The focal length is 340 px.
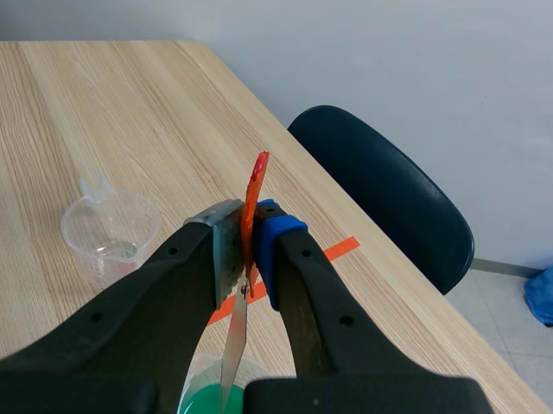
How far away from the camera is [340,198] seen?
2.016 feet

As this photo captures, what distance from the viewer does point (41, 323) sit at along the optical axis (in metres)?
0.35

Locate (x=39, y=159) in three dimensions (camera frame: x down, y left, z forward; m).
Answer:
(-0.067, 0.350, 0.482)

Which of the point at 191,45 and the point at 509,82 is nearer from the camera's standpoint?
the point at 191,45

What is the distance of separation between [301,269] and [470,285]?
1801 mm

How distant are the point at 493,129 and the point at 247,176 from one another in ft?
2.93

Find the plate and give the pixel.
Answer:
(232, 346)

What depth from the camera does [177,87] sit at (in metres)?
0.70

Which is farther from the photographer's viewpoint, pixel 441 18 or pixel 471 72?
pixel 471 72

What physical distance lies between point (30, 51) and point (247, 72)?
0.48m

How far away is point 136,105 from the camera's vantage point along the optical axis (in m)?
0.62

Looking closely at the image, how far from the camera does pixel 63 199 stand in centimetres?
45.1

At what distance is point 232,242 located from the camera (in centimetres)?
11.4

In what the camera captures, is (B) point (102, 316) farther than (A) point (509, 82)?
No

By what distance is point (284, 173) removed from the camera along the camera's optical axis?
0.62 m

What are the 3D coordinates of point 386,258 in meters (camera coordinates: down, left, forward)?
(0.086, -0.171, 0.549)

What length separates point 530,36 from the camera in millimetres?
851

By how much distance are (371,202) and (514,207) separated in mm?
1030
